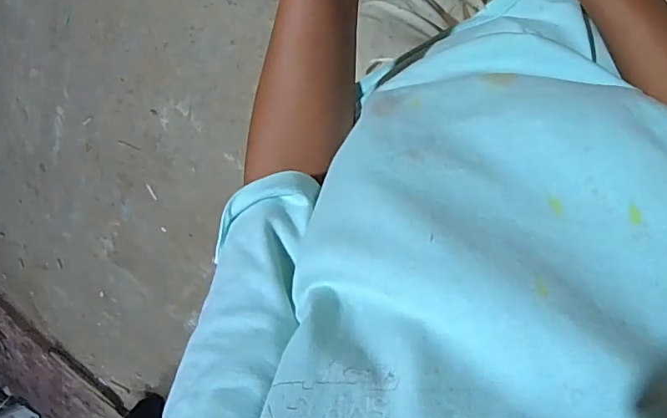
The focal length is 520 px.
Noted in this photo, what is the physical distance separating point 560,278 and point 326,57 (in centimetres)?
19.3

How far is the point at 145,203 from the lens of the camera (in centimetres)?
207.5

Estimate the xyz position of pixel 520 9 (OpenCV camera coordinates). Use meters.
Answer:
(0.157, -0.167, 0.391)

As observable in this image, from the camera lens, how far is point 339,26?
311mm

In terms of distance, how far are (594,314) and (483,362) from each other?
4.7 cm

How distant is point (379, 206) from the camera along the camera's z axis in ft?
0.770

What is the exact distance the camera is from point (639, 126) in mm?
213

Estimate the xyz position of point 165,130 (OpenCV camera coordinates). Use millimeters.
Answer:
(-612, -258, 1776)

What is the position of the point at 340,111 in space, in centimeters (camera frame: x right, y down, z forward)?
(0.4, -6.0, 31.4)

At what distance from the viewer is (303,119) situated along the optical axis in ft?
1.025

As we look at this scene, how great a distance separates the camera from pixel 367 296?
0.226 m

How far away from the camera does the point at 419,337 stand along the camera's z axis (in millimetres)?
206

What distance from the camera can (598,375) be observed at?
160mm

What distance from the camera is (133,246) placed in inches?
90.38
